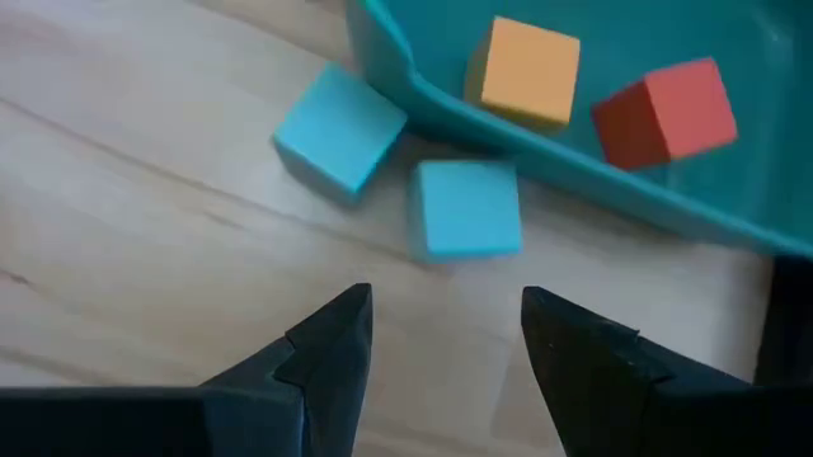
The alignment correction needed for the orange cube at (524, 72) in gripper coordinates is 0.025 metres right and 0.058 metres up.
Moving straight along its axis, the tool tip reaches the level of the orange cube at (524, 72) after 0.044 metres.
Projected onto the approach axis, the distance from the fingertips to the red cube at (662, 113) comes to 0.044 metres.
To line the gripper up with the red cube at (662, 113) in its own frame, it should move 0.072 metres right and 0.045 metres up.
